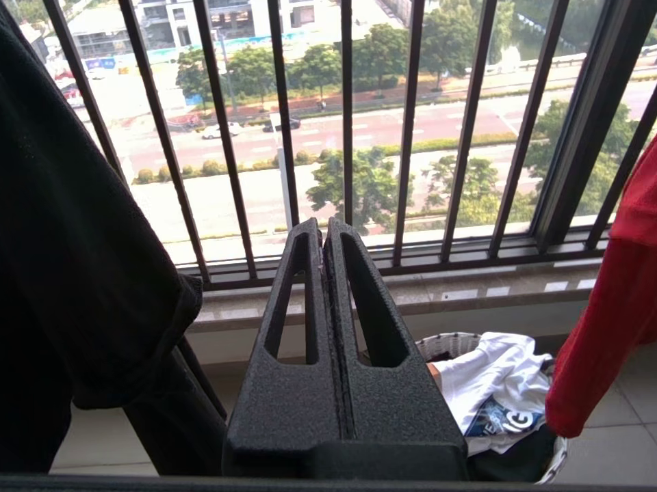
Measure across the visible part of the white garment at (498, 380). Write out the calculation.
True size ≈ 21.3 cm
Edges: (480, 338), (523, 436)
Apparent size = √((523 - 480)² + (436 - 338)²) = 107 px
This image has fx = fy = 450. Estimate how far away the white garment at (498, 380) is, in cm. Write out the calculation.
Distance from the camera = focal length · true size / apparent size = 450 · 21.3 / 107 = 89.6 cm
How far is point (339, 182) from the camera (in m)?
1.085
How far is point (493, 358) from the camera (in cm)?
94.7
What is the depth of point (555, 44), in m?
0.871
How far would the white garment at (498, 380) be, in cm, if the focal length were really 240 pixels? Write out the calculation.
Distance from the camera = focal length · true size / apparent size = 240 · 21.3 / 107 = 47.8 cm
